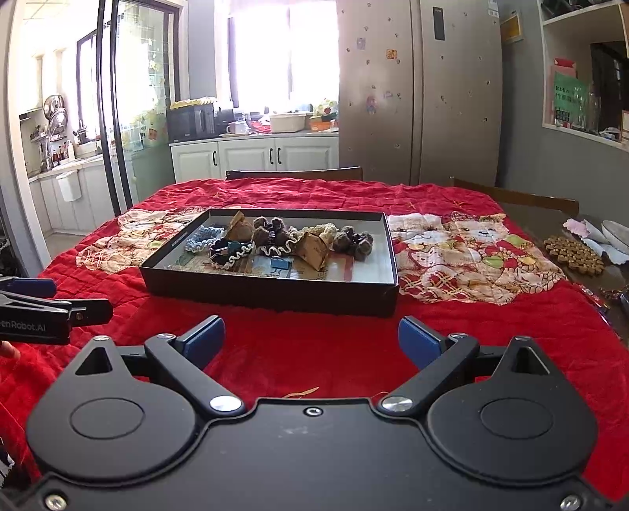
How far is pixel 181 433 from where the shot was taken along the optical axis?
0.04 meters

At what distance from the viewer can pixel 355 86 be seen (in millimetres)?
1338

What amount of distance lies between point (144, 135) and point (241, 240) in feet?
6.81

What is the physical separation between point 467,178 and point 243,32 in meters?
2.14

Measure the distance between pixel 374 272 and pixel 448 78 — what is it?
1.38 m

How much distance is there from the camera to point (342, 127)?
1.45m

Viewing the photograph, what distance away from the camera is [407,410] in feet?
0.17

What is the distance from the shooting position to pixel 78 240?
239.4 cm

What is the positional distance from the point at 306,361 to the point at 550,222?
2.355 feet

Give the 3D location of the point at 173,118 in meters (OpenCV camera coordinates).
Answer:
(-1.109, -1.033, 1.986)

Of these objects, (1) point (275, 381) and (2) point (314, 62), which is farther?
(2) point (314, 62)

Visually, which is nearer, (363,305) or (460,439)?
(460,439)

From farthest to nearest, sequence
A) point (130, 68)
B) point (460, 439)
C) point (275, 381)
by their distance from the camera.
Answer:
point (130, 68) → point (275, 381) → point (460, 439)

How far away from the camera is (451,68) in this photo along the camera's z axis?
118.3 centimetres

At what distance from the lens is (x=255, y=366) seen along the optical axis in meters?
0.25

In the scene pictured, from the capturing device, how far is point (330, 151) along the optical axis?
6.110 feet

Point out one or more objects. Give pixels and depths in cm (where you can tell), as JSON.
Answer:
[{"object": "shallow black box", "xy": [272, 293], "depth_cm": 31.1}, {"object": "brown woven trivet", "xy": [573, 255]}, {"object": "red quilted cloth", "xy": [491, 326], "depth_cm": 27.3}, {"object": "light blue scrunchie", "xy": [201, 238], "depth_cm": 45.8}, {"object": "blue binder clip", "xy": [278, 265], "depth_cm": 39.3}]

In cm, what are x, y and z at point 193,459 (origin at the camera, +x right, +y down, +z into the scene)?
(-2.1, 3.7, 3.8)
